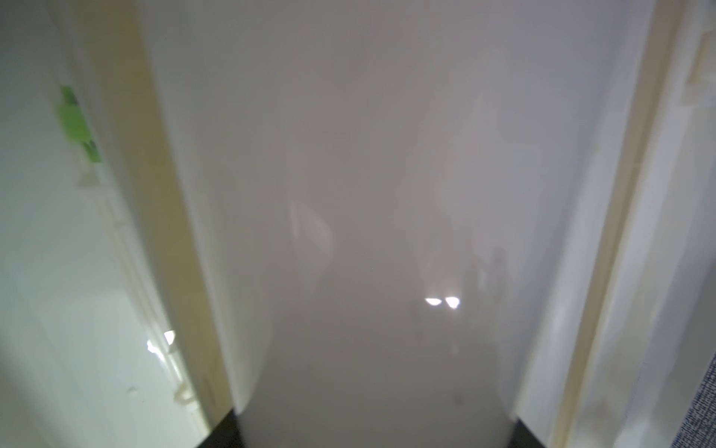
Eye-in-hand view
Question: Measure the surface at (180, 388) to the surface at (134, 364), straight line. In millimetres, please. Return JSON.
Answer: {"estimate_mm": 23}

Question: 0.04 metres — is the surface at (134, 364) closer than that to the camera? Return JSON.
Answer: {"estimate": false}

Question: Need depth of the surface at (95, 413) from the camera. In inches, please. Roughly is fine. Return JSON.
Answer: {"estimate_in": 4}

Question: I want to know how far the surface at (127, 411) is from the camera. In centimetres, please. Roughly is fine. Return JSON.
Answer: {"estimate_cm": 11}

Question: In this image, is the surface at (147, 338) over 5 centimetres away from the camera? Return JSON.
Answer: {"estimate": true}

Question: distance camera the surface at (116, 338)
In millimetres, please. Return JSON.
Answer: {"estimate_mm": 105}

